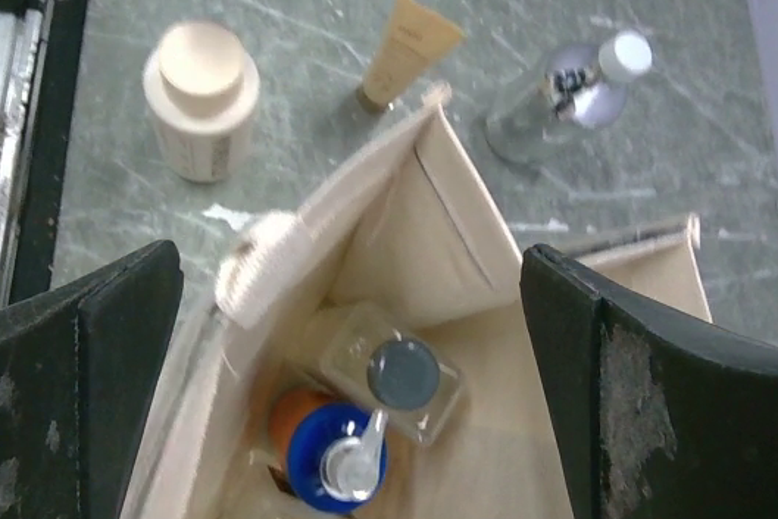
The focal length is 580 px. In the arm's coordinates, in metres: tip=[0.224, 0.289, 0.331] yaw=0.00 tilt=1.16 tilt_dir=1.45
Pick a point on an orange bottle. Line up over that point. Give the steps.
Orange bottle: at (318, 446)
Where the gripper would land: (262, 310)
Gap right in the picture ≈ 0.021 m
Gap up in the picture ≈ -0.077 m
Picture right, in the arm's axes = (cos(yaw), sin(yaw)) = (cos(0.00), sin(0.00)) = (1.000, 0.000)
Picture up, in the arm's axes = (-sin(yaw), cos(yaw)) = (0.000, 1.000)
Move = gap right · picture right + gap up · picture up = 0.021 · (1.000, 0.000) + (-0.077) · (0.000, 1.000) = (0.021, -0.077) m
Target = tip + move = (0.224, 0.289) + (0.021, -0.077) = (0.245, 0.212) m
Length of the move = √(0.021² + (-0.077)²) = 0.080 m
Already lined up (within 0.02 m)? 0.080 ≥ 0.02, so no
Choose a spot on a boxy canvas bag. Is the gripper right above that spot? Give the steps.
Boxy canvas bag: at (466, 203)
Where the gripper would land: (262, 310)
Gap right in the picture ≈ 0.052 m
Gap up in the picture ≈ 0.026 m
Picture right, in the arm's axes = (cos(yaw), sin(yaw)) = (cos(0.00), sin(0.00)) = (1.000, 0.000)
Picture up, in the arm's axes = (-sin(yaw), cos(yaw)) = (0.000, 1.000)
Move = gap right · picture right + gap up · picture up = 0.052 · (1.000, 0.000) + 0.026 · (0.000, 1.000) = (0.052, 0.026) m
Target = tip + move = (0.224, 0.289) + (0.052, 0.026) = (0.276, 0.315) m
Length of the move = √(0.052² + 0.026²) = 0.058 m
Lined up (within 0.02 m)? 0.058 ≥ 0.02, so no
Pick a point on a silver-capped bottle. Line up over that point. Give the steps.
Silver-capped bottle: at (561, 100)
Where the gripper would land: (262, 310)
Gap right in the picture ≈ 0.206 m
Gap up in the picture ≈ 0.151 m
Picture right, in the arm's axes = (cos(yaw), sin(yaw)) = (cos(0.00), sin(0.00)) = (1.000, 0.000)
Picture up, in the arm's axes = (-sin(yaw), cos(yaw)) = (0.000, 1.000)
Move = gap right · picture right + gap up · picture up = 0.206 · (1.000, 0.000) + 0.151 · (0.000, 1.000) = (0.206, 0.151) m
Target = tip + move = (0.224, 0.289) + (0.206, 0.151) = (0.430, 0.440) m
Length of the move = √(0.206² + 0.151²) = 0.255 m
Already lined up (within 0.02 m)? 0.255 ≥ 0.02, so no
